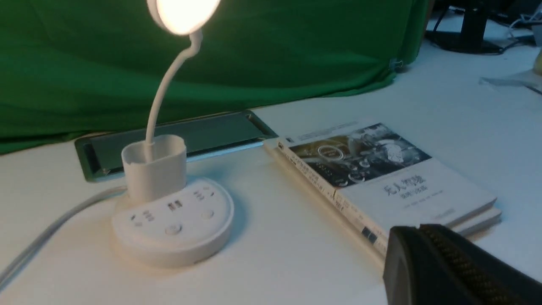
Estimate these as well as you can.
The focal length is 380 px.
Between the lamp near (x=174, y=225) and point (x=173, y=39), which is at greater depth? -> Point (x=173, y=39)
How far back is point (x=445, y=57) relative to point (x=363, y=286), as seen by the camera? -> About 53 cm
What's the distance from my viewpoint to point (x=443, y=25)? -> About 108 cm
What distance is point (x=437, y=286) from the camera at? -> About 9 cm
So how far away from us is point (x=438, y=159) in this picture? -> About 57 cm
Camera-to-point (x=211, y=225) range? -> About 41 cm
How far is it from point (x=211, y=225) over to point (x=437, y=286)? -> About 34 cm
